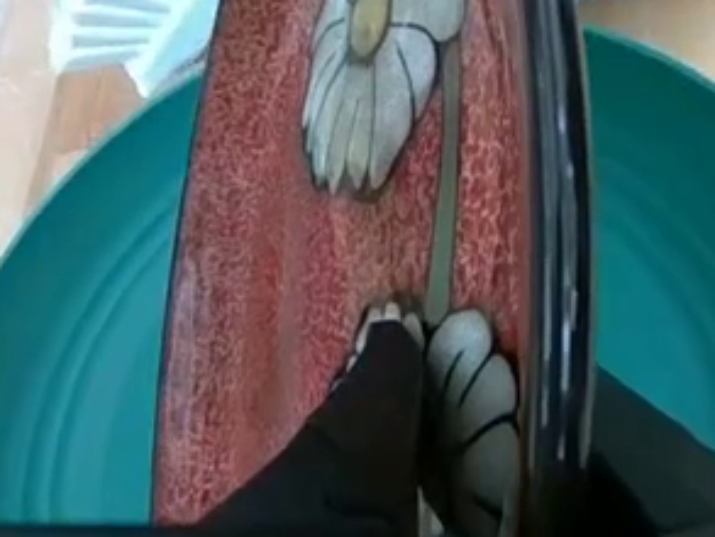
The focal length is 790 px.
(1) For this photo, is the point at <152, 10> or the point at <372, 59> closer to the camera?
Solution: The point at <372, 59>
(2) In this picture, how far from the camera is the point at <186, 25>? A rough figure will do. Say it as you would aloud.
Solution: Twenty-seven centimetres
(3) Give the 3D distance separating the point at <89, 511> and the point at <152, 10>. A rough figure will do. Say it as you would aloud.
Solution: Sixteen centimetres
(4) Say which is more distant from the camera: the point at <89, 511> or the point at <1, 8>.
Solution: The point at <1, 8>
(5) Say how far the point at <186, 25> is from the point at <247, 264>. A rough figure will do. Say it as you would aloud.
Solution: Thirteen centimetres
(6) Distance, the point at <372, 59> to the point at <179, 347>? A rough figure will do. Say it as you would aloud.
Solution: Nine centimetres
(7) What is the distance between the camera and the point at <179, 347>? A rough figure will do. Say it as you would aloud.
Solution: Nineteen centimetres
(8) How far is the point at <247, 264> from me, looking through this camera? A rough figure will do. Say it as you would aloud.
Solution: Eighteen centimetres
